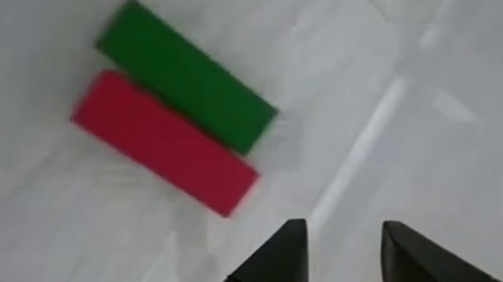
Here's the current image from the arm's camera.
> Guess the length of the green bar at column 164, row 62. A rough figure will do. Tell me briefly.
My estimate is 0.07 m.
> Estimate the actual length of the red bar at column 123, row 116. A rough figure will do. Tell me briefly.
Approximately 0.07 m.
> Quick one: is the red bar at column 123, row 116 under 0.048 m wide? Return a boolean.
true
